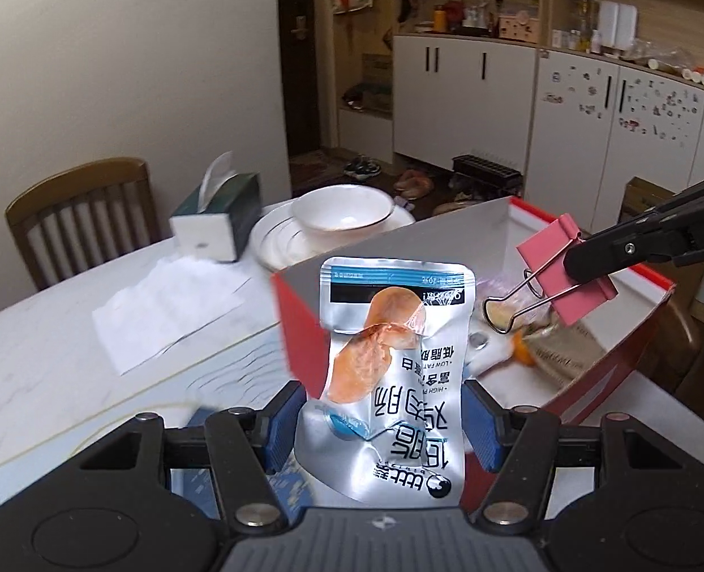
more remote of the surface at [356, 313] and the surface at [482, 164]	surface at [482, 164]
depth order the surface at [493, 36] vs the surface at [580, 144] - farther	surface at [493, 36]
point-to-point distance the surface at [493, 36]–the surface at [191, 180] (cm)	180
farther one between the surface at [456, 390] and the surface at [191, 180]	surface at [191, 180]
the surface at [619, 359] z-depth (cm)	28
